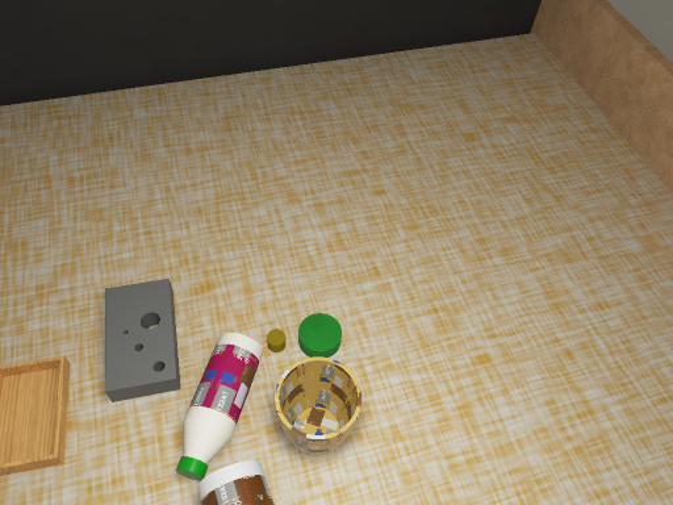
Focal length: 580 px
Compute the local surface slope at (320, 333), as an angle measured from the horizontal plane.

0°

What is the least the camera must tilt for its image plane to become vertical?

53°

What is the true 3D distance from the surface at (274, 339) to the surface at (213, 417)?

5.0 inches

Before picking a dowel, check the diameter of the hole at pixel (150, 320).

0.9 inches

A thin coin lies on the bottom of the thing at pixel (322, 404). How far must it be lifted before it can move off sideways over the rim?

3.6 inches

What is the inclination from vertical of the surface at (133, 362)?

90°

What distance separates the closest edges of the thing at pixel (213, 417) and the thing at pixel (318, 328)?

1.8 inches

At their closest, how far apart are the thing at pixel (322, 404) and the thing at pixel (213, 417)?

1.8 inches

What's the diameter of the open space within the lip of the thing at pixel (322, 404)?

3.1 inches

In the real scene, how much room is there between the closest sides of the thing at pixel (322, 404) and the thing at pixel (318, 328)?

2.0 inches

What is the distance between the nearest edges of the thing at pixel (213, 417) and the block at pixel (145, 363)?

1.1 inches

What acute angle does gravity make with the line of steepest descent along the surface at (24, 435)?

90°

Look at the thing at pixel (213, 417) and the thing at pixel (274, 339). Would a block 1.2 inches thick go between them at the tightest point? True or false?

false

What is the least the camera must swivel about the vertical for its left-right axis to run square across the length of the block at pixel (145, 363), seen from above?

17°

